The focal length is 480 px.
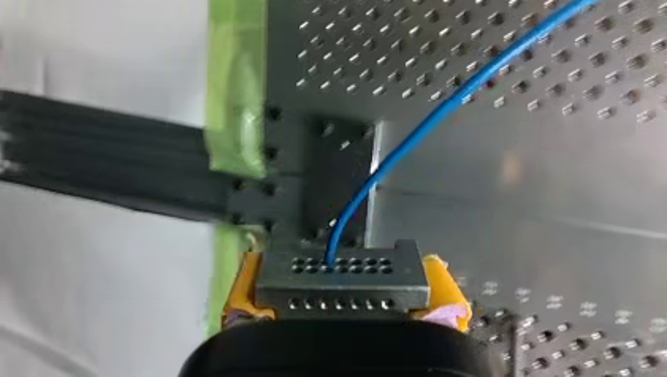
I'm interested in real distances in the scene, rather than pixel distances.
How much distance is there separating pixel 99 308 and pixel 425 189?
0.351 metres

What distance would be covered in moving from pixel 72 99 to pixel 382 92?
294 millimetres

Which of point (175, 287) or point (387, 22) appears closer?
point (387, 22)

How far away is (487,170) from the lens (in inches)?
12.38

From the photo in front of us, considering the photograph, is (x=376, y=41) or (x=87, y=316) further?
(x=87, y=316)

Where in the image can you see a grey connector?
[343,279]

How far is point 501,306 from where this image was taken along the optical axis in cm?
32.4

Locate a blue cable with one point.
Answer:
[439,118]

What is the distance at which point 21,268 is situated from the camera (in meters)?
0.513

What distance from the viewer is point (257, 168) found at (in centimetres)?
37.7

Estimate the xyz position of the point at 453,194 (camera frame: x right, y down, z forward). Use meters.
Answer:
(0.082, 0.004, 0.325)

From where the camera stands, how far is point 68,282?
486 millimetres

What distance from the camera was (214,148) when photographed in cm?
38.6

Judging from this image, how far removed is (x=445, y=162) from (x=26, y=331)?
49.8 cm

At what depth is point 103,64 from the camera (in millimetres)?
422

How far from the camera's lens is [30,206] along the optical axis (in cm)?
49.1

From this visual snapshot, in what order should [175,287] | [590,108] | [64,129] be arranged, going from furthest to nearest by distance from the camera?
1. [64,129]
2. [175,287]
3. [590,108]

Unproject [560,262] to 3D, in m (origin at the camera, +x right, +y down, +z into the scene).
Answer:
(0.145, 0.047, 0.306)

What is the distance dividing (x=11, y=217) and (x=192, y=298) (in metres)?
0.238
